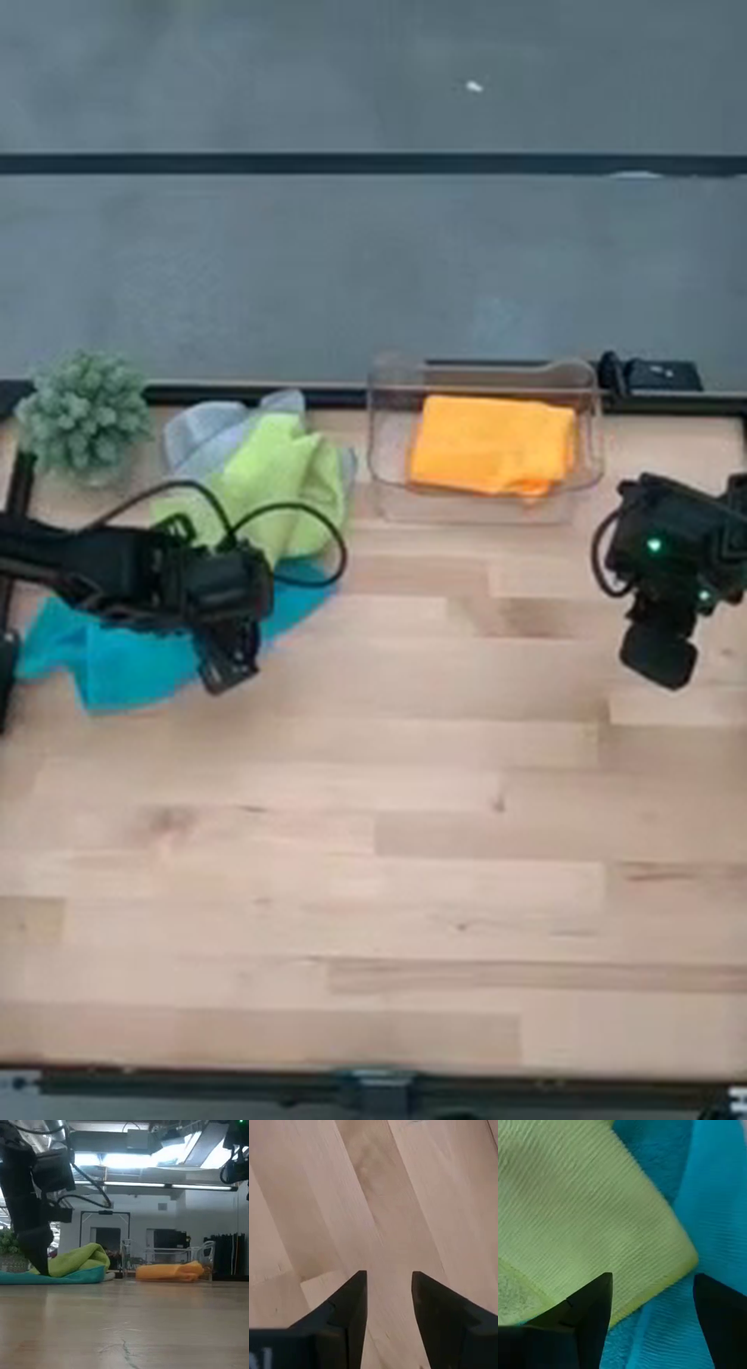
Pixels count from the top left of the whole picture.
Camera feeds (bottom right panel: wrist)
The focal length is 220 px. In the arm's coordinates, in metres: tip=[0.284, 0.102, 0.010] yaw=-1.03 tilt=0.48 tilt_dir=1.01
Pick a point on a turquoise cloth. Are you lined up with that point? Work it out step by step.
Turquoise cloth: at (715, 1224)
Where the gripper would land: (657, 1284)
Error right in the picture ≈ 0.030 m
Error up in the picture ≈ 0.031 m
Picture right, in the arm's axes = (cos(yaw), sin(yaw)) = (cos(-1.03), sin(-1.03)) = (0.515, -0.857)
Picture up, in the arm's axes = (-sin(yaw), cos(yaw)) = (0.857, 0.515)
Move = error right * picture right + error up * picture up = 0.030 * (0.515, -0.857) + 0.031 * (0.857, 0.515) = (0.042, -0.010) m
Goal = tip + move = (0.284, 0.102) + (0.042, -0.010) = (0.326, 0.092) m
Length of the move = sqrt(0.042^2 + (-0.010)^2) = 0.043 m
Lined up (within 0.02 m)? 0.043 >= 0.02, so no
